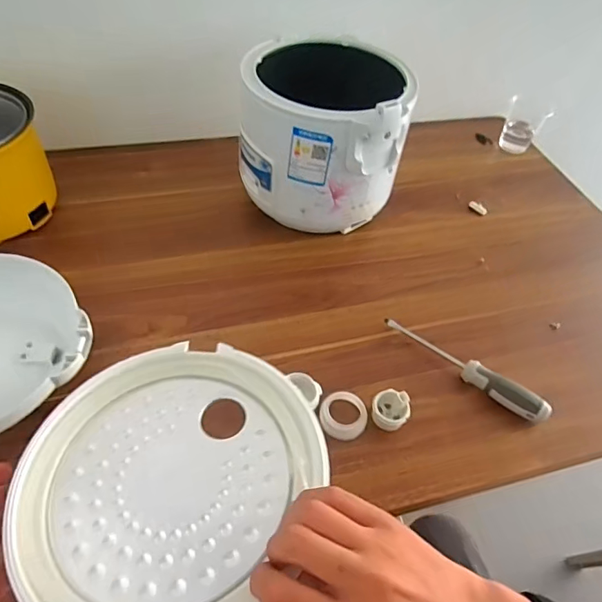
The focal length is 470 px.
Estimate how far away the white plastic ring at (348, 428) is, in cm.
45.7
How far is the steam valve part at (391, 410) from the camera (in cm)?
45.3
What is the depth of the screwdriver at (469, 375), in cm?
49.7
